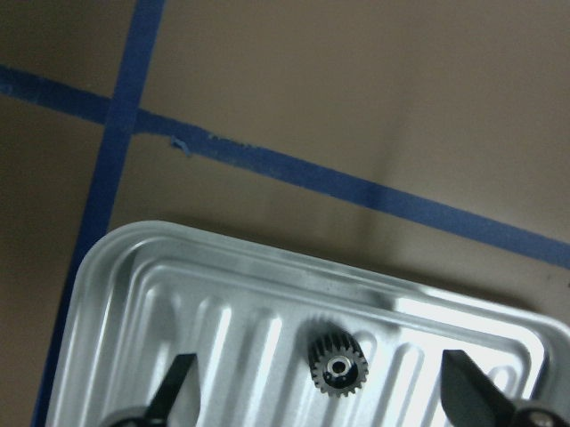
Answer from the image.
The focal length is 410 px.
What's the camera's distance to the small black toothed bearing gear?
A: 0.339 meters
B: 0.156 meters
B
Does the small black toothed bearing gear fit in 0.049 meters of space side to side?
A: No
B: Yes
B
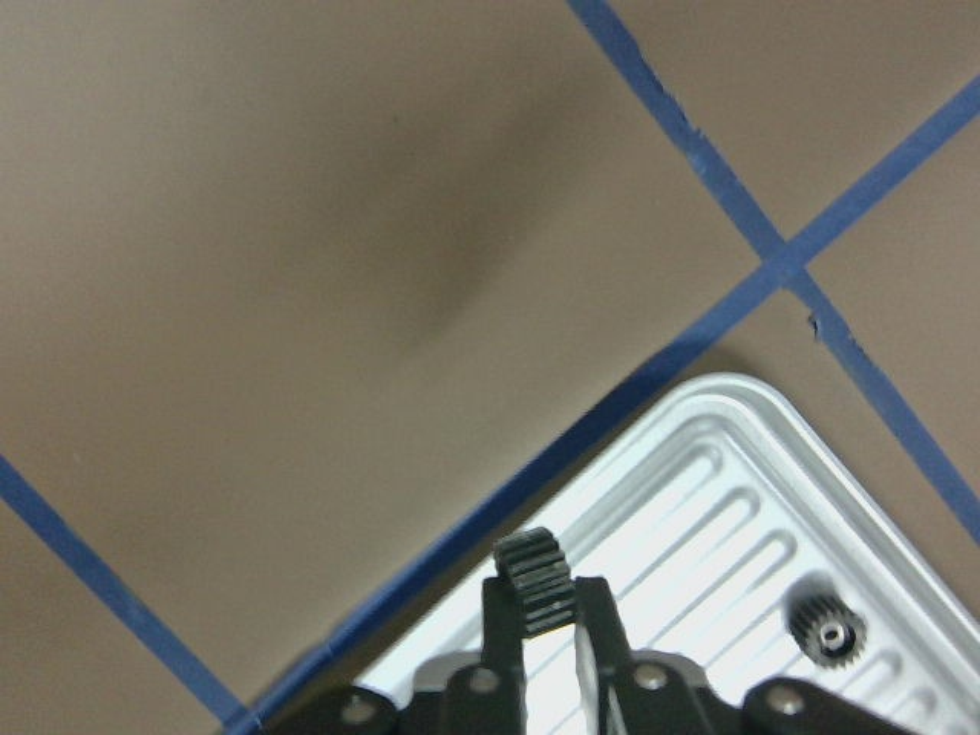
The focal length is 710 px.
What's the camera's distance to the small black toothed bearing gear near (529, 558)?
A: 0.155 meters
B: 0.068 meters
C: 0.103 meters
A
